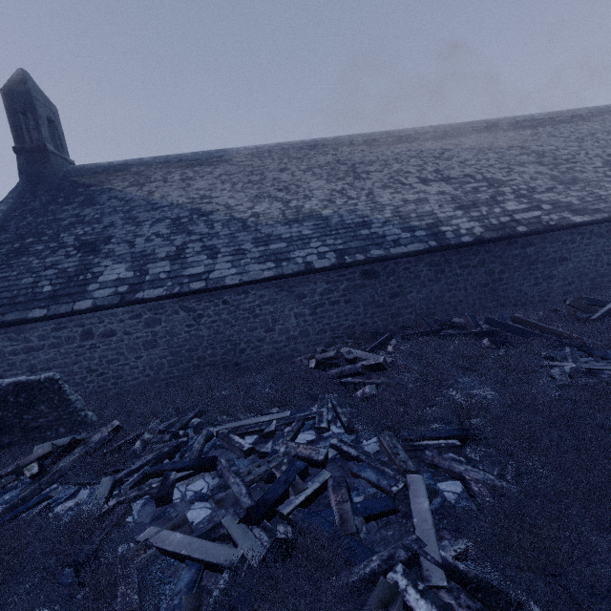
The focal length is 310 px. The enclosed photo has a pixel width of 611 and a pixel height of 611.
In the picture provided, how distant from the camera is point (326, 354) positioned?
8102 millimetres

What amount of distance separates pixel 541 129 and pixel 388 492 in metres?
20.3

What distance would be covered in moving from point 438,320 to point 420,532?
740cm

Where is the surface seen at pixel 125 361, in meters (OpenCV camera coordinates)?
(-5.15, 1.60, 8.75)

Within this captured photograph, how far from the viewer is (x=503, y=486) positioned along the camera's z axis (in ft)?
10.7

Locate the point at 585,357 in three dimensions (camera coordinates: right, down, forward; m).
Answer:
(5.88, 1.09, 6.41)

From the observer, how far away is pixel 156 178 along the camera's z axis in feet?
42.2

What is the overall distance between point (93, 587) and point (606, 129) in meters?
24.5

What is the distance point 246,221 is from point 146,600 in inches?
384

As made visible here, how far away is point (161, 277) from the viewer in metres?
9.01

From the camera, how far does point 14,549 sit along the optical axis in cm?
354

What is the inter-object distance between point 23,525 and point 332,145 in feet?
53.2

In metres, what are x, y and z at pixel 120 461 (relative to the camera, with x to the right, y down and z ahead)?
(-3.19, 2.69, 5.27)

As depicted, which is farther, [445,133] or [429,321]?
[445,133]

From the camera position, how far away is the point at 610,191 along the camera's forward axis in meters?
11.6

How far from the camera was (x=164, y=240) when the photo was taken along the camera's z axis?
10.1 metres

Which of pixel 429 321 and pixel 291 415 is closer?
pixel 291 415

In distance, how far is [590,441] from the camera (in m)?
3.84

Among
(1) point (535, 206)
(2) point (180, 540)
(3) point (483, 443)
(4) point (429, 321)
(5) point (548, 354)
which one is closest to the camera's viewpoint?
(2) point (180, 540)

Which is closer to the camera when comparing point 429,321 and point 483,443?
point 483,443

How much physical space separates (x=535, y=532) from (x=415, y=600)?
4.06 feet

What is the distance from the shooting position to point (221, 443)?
5.48 metres

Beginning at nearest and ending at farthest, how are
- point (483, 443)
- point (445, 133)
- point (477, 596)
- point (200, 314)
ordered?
point (477, 596)
point (483, 443)
point (200, 314)
point (445, 133)
